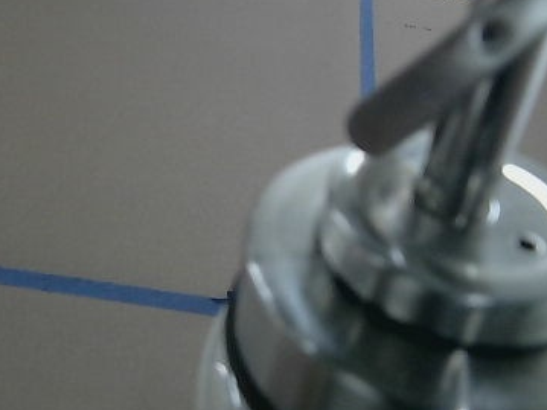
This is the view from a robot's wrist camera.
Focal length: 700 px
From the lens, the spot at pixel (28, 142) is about 37.4 cm away.
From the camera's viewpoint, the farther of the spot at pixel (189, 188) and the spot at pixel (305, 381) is the spot at pixel (189, 188).
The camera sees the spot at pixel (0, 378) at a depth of 25.6 cm.
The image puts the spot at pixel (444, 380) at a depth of 7.5 cm.
